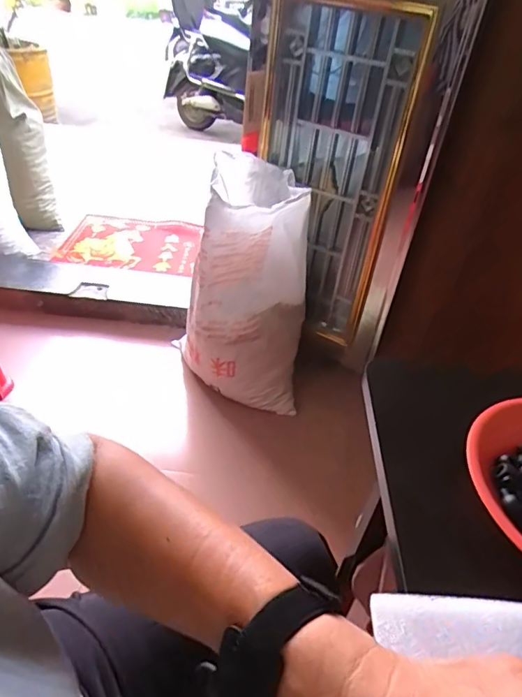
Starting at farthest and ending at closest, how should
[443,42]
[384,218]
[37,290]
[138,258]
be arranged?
[138,258]
[37,290]
[384,218]
[443,42]

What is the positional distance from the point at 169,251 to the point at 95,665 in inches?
73.47

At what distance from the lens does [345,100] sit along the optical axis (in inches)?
48.42

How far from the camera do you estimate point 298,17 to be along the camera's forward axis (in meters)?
1.124

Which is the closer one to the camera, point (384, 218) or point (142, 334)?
point (384, 218)

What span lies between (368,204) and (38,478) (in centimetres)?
113.6

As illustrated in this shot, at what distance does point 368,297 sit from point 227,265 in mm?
448

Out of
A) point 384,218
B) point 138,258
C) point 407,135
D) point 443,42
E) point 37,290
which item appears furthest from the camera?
point 138,258

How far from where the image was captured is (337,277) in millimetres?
1385

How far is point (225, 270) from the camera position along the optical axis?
3.882ft

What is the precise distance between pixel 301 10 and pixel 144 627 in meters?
1.213

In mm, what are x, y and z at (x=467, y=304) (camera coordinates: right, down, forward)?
(600, -127, 1433)

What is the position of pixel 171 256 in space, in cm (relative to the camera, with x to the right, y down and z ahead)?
(-38.3, -39.2, 210.4)

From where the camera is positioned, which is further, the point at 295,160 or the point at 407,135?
the point at 295,160

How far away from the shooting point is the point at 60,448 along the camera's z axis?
30.5 cm

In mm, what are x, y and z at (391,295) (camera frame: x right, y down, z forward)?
(367, -148, 1388)

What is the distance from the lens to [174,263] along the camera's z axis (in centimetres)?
204.3

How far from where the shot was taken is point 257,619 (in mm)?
252

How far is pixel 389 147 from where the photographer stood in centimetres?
115.5

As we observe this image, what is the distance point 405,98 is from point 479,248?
44.9 cm

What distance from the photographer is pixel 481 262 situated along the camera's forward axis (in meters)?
1.341

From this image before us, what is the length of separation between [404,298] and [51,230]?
4.964 feet
